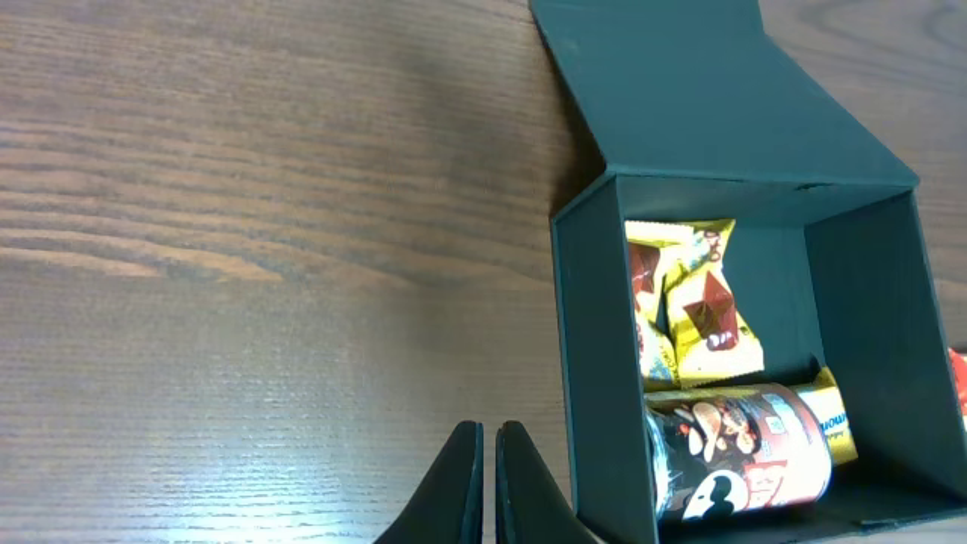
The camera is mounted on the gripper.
[request] Of the two, the snack can at [741, 451] and the yellow packet at [818, 393], which one is farther back?
[reply] the yellow packet
[request] How far does the box lie from the point of view of this shot in inches?
[reply] approximately 10.8 in
[request] How wide is the snack can at [741, 451], so I know how far to open the claw in inches?
[reply] approximately 2.4 in
[request] I need the actual distance from the yellow packet at [818, 393] to the box at [730, 142], not the on-screen one. In inches, please.
[reply] approximately 6.5 in
